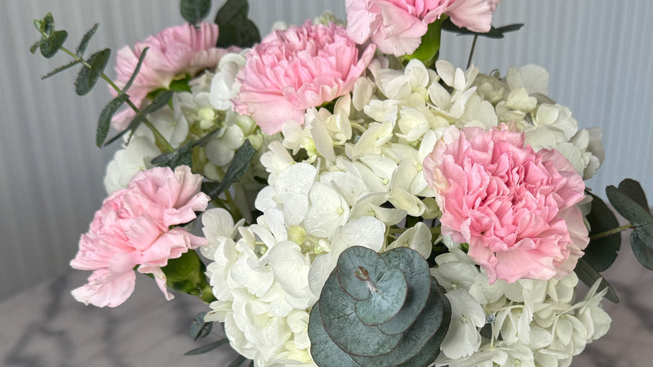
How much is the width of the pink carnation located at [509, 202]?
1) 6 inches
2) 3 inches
2) 3 inches

